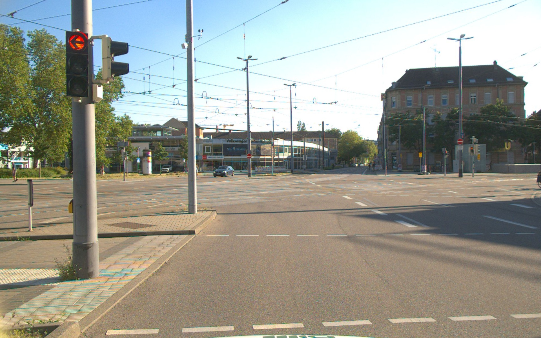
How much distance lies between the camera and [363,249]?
8744 millimetres

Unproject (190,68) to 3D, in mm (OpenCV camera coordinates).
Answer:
(-2522, -2759, 13501)

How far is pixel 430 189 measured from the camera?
1084 inches

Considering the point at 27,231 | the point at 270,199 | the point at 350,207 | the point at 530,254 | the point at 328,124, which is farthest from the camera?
the point at 328,124

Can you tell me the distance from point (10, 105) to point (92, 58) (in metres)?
57.9

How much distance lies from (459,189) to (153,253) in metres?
23.7

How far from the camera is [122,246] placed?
873 centimetres

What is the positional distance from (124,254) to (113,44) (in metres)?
3.39

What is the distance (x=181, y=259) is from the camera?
7.44m

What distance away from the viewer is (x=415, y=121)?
79.7 meters

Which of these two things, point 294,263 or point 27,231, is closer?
point 294,263

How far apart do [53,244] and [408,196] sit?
17.5m

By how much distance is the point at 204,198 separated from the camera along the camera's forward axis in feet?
68.9

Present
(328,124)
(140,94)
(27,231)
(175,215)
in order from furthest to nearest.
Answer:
(328,124)
(140,94)
(175,215)
(27,231)

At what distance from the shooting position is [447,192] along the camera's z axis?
25.5 m

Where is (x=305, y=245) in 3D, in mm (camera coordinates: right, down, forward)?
(599, 1503, 9006)

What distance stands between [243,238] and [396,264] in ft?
12.0

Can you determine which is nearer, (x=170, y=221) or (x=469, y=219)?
(x=170, y=221)

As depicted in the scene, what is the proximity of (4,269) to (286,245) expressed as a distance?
4830 mm

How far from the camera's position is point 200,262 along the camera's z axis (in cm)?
732

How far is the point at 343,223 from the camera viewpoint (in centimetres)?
1263

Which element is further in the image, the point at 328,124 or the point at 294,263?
the point at 328,124

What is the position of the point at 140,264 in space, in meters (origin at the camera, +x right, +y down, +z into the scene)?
(-2.10, 1.45, 7.09)
